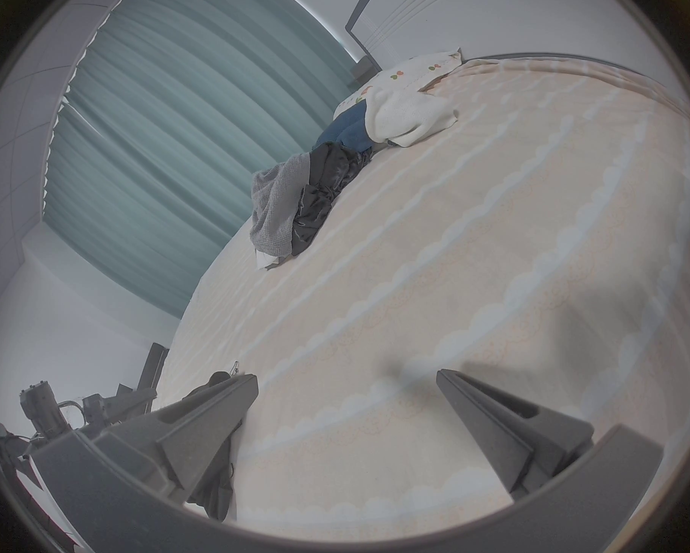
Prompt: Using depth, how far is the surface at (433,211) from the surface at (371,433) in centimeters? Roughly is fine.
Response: around 20 centimetres

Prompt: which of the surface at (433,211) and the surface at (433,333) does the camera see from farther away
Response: the surface at (433,211)

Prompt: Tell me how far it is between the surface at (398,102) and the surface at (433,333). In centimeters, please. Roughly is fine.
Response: around 34 centimetres

